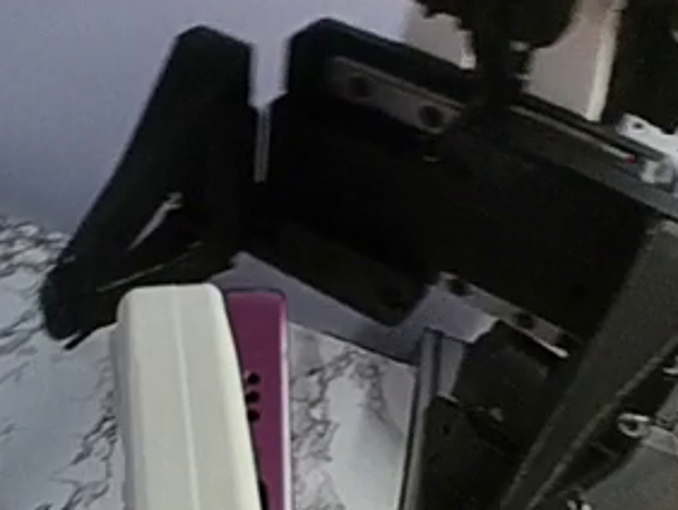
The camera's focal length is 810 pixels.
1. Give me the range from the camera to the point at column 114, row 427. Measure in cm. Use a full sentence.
The camera is separated from the point at column 114, row 427 by 52.4 centimetres.
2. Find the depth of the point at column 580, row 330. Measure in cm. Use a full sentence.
The point at column 580, row 330 sits 19.5 centimetres from the camera.
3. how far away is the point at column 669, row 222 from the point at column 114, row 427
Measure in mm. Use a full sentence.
The distance of the point at column 114, row 427 from the point at column 669, row 222 is about 443 millimetres.
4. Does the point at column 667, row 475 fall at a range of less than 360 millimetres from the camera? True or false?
false
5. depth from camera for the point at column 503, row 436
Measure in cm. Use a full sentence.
Measured from the camera, the point at column 503, row 436 is 52.8 centimetres away.
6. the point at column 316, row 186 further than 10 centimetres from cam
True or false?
true
